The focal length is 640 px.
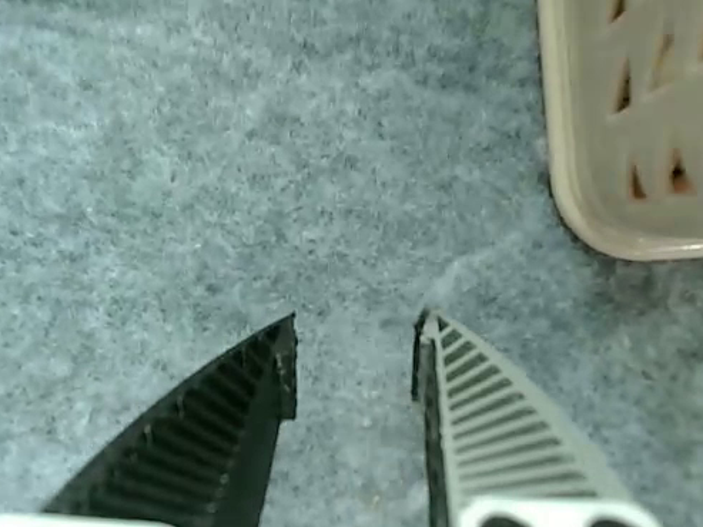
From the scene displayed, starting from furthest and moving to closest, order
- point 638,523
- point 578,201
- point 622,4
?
1. point 578,201
2. point 622,4
3. point 638,523

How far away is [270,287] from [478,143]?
2.20 inches

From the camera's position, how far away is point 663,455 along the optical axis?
140 mm

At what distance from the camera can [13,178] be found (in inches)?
5.74

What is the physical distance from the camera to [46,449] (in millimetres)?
146

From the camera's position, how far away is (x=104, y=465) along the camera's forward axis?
3.47 inches

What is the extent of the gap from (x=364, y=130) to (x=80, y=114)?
0.065 meters

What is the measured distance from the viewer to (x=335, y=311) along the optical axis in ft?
0.469

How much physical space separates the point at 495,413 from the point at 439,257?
0.049m

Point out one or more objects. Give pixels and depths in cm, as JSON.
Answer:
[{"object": "basket", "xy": [675, 83], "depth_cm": 9.0}]

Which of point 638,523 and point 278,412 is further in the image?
point 278,412

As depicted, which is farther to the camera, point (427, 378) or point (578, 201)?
point (578, 201)

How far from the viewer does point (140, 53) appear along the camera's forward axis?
14.4cm

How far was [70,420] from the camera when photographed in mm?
146

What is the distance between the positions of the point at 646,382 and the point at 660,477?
0.065 ft

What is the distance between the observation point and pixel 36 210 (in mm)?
146

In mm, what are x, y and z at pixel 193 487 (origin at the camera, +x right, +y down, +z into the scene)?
(-22, 31, 89)

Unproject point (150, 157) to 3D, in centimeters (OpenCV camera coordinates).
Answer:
(-4.6, -2.4, 14.4)
